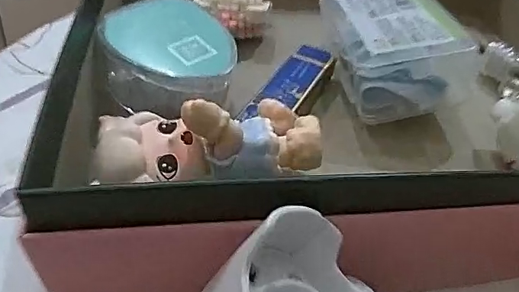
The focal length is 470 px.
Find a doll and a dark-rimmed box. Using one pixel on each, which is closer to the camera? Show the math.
Doll: pixel (278, 141), depth ≈ 14.8 cm
Dark-rimmed box: pixel (95, 241), depth ≈ 11.7 cm
Comparison: 11.7 < 14.8
Closer: dark-rimmed box
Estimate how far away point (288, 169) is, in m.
0.152
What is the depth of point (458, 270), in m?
0.158
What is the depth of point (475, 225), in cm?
13.9
